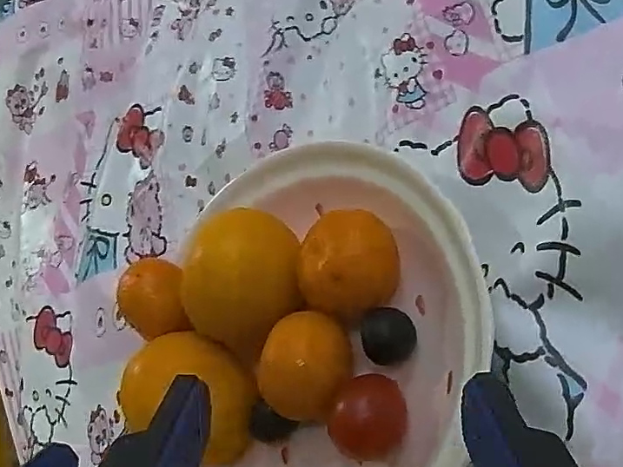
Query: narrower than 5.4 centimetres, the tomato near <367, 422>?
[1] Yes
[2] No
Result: 1
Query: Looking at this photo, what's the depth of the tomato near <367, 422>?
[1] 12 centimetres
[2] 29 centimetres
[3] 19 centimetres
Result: 3
